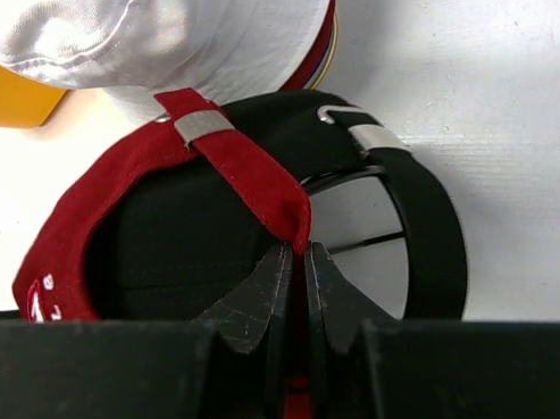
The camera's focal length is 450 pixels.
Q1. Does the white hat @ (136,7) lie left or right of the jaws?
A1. Left

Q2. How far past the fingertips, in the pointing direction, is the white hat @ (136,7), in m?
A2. 0.128 m

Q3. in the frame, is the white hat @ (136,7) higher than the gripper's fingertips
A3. Yes

